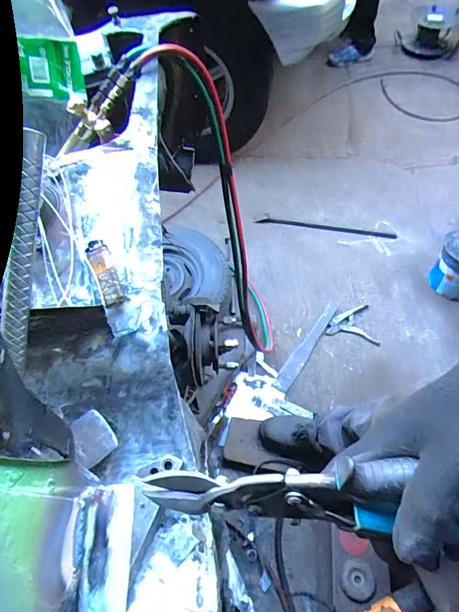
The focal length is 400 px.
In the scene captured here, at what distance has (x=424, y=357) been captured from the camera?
1.446 metres

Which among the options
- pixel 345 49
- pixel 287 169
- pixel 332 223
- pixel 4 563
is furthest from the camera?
pixel 345 49

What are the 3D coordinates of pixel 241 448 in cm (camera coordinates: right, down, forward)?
(3.7, 44.3, 124.6)

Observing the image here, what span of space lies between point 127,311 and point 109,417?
0.111 m

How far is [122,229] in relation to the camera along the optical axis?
0.453m

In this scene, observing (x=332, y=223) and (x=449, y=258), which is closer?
(x=449, y=258)

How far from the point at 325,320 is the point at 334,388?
0.878 ft

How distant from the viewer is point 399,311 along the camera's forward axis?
1568mm

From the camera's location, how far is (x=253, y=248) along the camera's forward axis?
1.703m

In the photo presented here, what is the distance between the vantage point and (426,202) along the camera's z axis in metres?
1.895

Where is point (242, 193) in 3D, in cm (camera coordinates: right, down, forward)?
(5.9, -52.6, 187.3)

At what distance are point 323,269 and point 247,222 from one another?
15.97 inches

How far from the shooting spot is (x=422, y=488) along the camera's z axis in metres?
0.218

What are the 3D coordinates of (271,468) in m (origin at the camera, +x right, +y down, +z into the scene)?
(0.129, 0.503, 1.238)

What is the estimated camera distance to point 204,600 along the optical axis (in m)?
0.340

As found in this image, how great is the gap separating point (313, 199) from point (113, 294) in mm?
1683

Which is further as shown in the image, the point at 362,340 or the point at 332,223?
the point at 332,223

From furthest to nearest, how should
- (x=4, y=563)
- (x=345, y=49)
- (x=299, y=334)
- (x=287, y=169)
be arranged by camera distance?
(x=345, y=49), (x=287, y=169), (x=299, y=334), (x=4, y=563)

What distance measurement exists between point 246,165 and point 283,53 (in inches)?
19.58

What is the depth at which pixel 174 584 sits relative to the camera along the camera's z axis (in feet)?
1.148

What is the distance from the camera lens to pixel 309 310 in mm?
1567

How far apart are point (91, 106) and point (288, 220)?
4.438 feet
